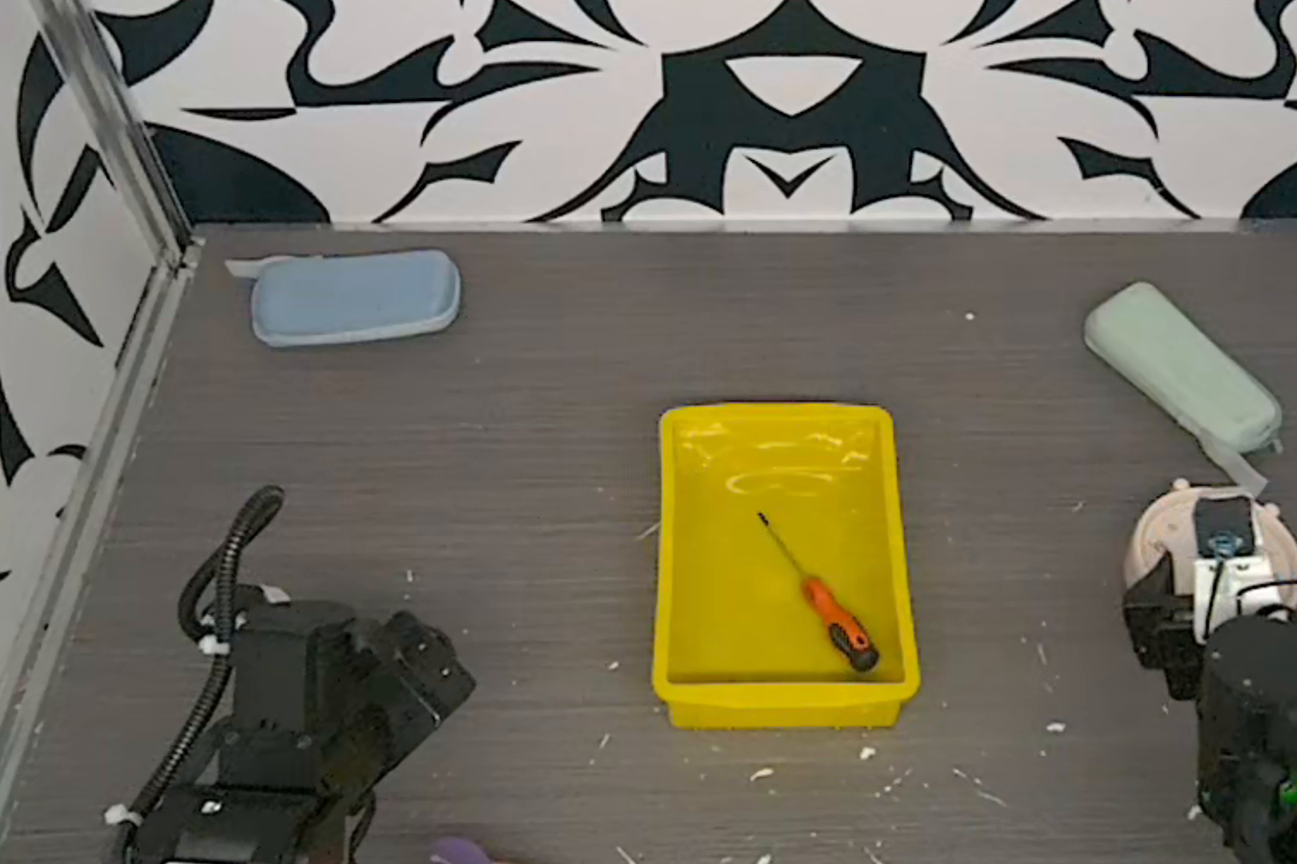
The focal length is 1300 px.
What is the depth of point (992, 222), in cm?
128.4
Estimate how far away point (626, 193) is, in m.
1.254
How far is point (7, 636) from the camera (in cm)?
102.9
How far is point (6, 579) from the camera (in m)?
1.016
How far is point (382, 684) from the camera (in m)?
0.778
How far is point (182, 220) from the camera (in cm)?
127.0
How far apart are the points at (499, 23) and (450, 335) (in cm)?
27.3
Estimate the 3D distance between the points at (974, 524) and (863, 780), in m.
0.231
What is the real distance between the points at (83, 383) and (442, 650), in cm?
58.0
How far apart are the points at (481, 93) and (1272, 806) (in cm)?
84.9
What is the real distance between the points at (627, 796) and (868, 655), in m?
0.196
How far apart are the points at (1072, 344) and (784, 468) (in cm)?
29.1
